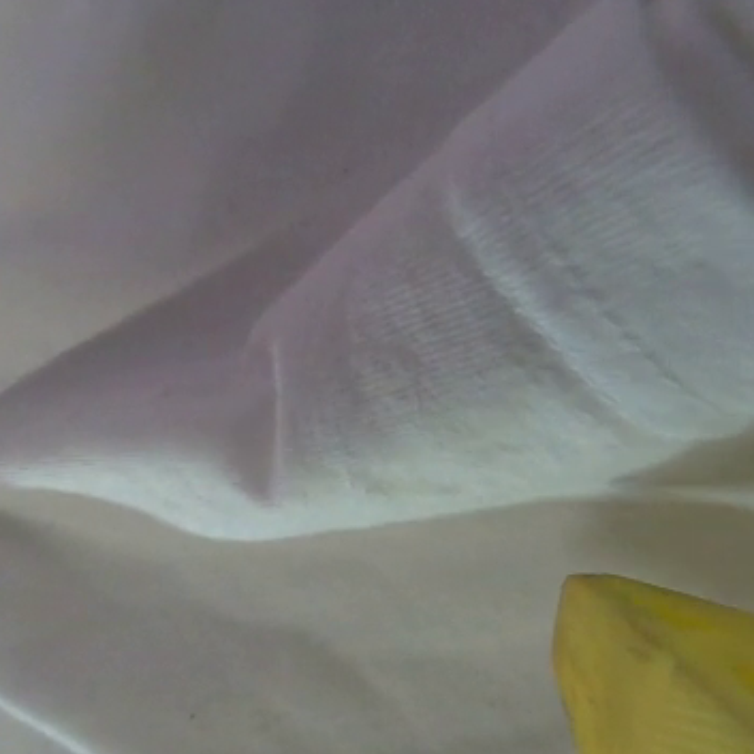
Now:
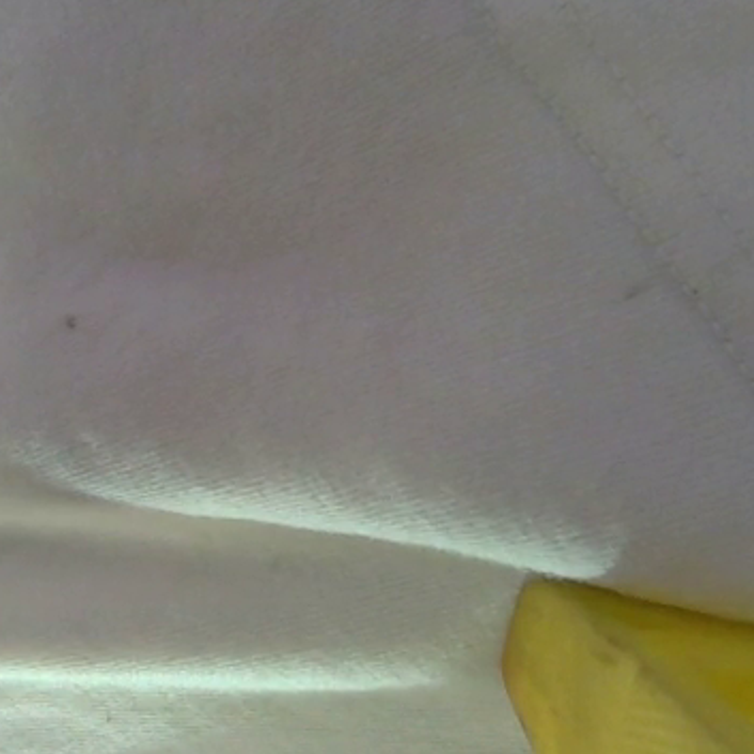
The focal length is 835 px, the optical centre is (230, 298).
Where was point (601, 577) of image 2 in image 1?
moved
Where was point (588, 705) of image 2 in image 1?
on the gripper
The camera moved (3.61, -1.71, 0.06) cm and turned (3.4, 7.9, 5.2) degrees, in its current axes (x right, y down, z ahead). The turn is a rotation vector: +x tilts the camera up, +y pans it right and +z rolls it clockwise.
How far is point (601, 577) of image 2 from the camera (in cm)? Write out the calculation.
Same point in image 1: it moved, so can't triangulate
Estimated depth ≈ 8.6 cm
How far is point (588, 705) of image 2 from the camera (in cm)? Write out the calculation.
Same point in image 1: it moves with the camera, so can't triangulate
Estimated depth ≈ 7.8 cm
